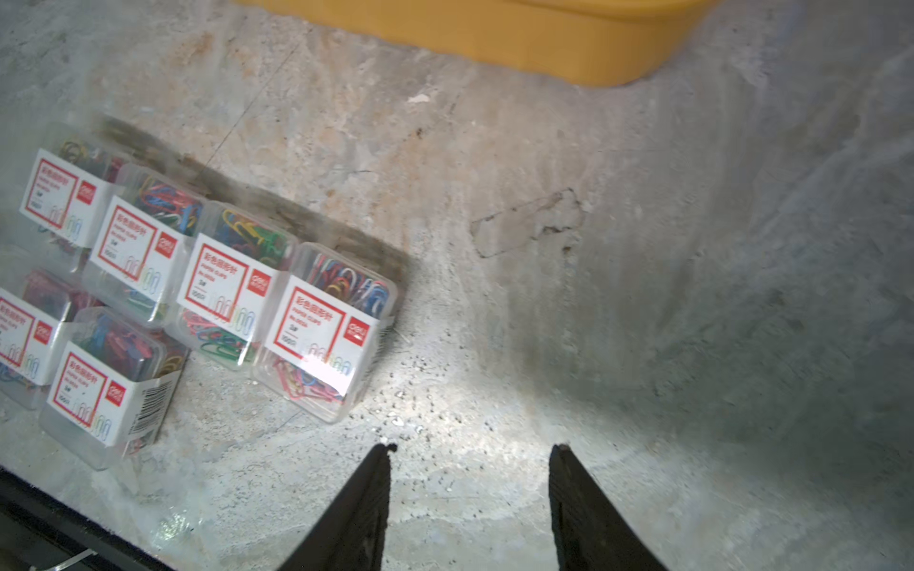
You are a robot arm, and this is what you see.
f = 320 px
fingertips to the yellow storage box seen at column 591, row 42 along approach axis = 8.1 centimeters
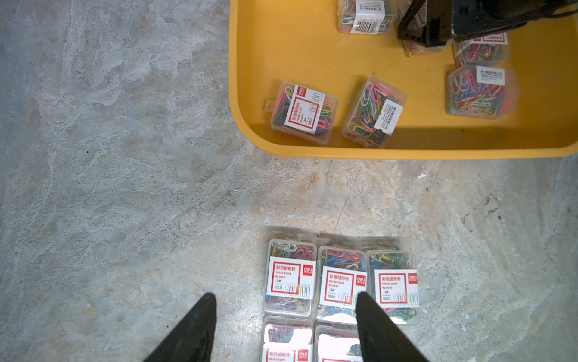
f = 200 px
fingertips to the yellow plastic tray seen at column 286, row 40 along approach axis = 25.5 centimeters
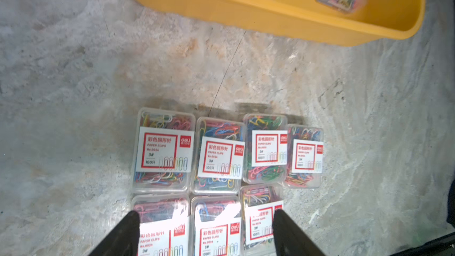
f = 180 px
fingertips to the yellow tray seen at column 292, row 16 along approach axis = 10.4 centimeters
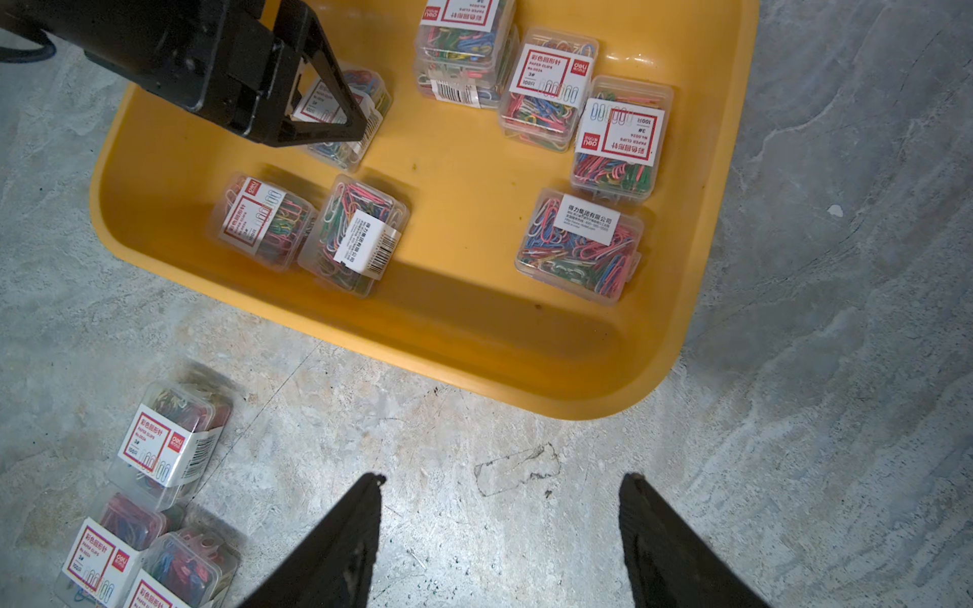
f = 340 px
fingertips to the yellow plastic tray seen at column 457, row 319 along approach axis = 14.6 centimeters
